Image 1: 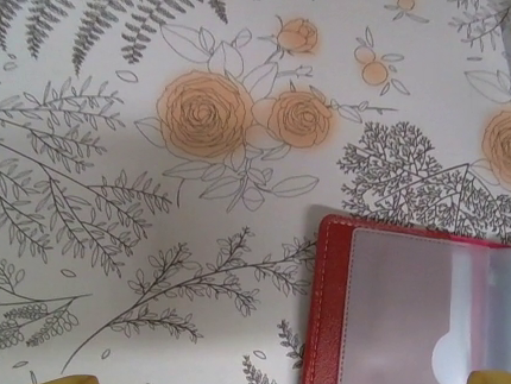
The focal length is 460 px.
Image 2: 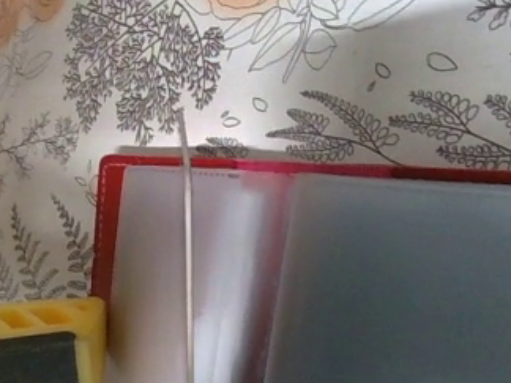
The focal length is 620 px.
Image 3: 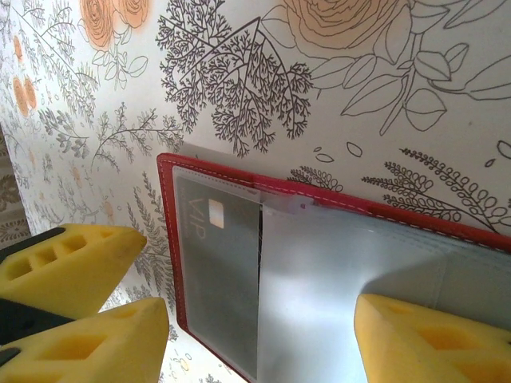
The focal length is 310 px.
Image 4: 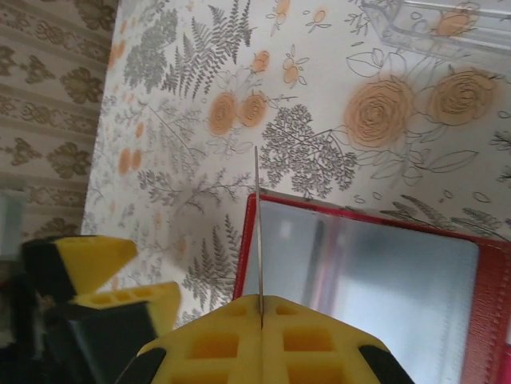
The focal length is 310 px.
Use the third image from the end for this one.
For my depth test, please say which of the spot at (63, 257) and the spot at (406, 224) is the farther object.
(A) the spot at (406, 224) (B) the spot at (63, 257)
B
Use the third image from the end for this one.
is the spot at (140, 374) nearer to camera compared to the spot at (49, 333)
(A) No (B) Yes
A
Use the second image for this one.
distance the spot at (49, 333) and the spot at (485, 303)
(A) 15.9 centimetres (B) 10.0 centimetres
B
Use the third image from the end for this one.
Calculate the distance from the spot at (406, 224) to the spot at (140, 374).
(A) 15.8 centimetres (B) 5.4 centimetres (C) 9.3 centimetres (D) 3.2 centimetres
C
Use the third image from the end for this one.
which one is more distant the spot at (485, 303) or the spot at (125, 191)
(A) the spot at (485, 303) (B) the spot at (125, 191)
B
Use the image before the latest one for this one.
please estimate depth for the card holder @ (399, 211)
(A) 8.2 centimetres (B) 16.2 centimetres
A
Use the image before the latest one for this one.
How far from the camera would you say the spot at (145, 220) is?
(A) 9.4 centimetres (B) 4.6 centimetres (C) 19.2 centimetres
C
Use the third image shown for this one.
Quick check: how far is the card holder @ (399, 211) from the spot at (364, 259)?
1.7 centimetres
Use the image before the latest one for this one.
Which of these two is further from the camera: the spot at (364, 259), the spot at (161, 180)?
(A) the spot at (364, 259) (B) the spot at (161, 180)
B
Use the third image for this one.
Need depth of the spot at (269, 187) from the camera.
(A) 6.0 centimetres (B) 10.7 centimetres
B
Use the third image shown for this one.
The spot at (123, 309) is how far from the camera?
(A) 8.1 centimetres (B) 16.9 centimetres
A
